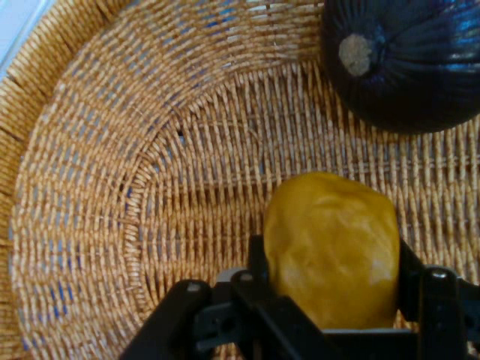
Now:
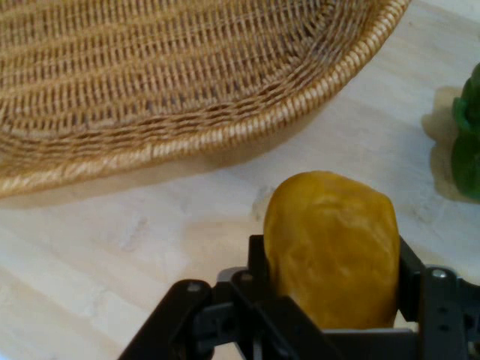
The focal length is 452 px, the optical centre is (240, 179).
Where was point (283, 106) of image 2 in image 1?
out of view
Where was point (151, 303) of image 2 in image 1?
out of view
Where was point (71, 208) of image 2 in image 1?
out of view
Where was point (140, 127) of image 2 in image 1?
out of view
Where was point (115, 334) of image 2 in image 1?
out of view
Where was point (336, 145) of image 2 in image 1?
out of view
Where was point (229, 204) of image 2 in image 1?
out of view
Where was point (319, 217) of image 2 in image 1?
moved
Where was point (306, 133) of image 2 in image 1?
out of view
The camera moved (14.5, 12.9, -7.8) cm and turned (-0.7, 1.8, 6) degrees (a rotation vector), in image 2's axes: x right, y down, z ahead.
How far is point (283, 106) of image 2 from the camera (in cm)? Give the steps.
Match in image 1: out of view, so can't triangulate
Depth by eye ≈ 20.4 cm
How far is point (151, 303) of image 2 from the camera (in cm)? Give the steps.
Match in image 1: out of view, so can't triangulate
Depth by eye ≈ 26.8 cm
